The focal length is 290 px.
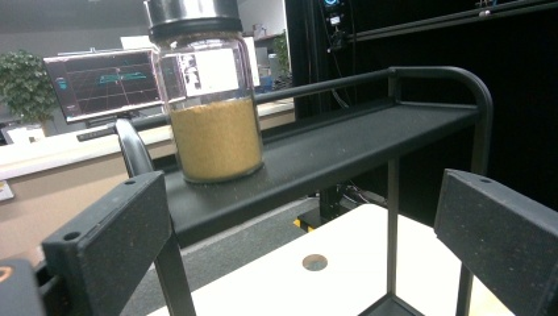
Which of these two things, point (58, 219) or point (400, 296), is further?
point (58, 219)

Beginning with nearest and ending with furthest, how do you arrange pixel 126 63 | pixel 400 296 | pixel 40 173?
1. pixel 400 296
2. pixel 40 173
3. pixel 126 63

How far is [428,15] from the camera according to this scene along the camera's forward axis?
3.380 ft

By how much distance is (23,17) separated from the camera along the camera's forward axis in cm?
370.9

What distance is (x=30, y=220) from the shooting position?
125.7 cm

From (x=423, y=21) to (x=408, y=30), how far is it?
0.059m

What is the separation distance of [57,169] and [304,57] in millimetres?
1231

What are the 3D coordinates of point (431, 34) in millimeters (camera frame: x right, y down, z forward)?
(557, -453, 1041)

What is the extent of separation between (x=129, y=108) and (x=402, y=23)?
1.560m

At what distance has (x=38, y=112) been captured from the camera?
2890 mm

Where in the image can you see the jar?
(209,99)

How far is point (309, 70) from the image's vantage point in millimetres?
1359

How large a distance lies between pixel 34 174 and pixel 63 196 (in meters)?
0.146

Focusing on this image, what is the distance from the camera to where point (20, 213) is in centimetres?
123.6

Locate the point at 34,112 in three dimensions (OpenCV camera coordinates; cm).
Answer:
(-248.6, -46.5, 288.4)

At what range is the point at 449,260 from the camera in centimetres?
41.7

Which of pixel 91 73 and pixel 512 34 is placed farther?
pixel 91 73

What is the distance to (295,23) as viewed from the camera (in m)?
1.319
